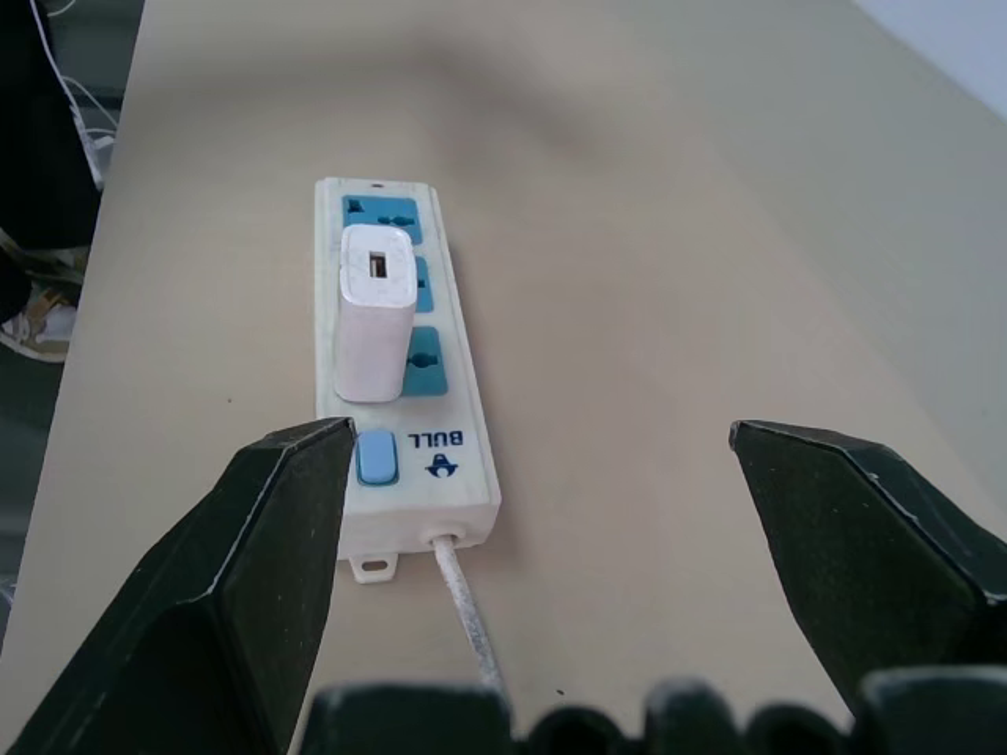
(1) From the camera, how far is the small blue switch at pixel (375, 444)?
Options: 43.7 cm | 20.3 cm | 94.3 cm
Solution: 20.3 cm
(2) Could you tell me the width of the power strip at pixel (420, 486)?
Options: 9.5 cm | 15.5 cm | 5.8 cm | 3.6 cm
Solution: 5.8 cm
(3) What's the z-distance of the power strip at pixel (420, 486) from the camera?
Options: 20.1 cm | 11.7 cm
Solution: 20.1 cm
